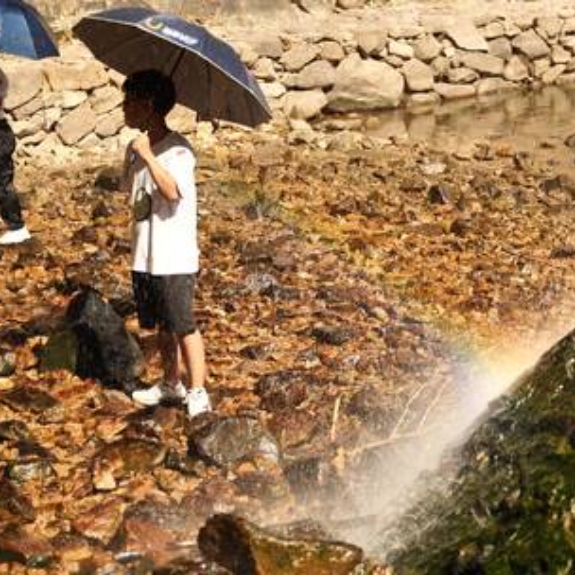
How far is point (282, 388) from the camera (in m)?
6.746
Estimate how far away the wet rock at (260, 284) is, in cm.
851.6
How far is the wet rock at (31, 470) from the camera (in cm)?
569.9
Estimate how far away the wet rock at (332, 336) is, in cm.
759.0
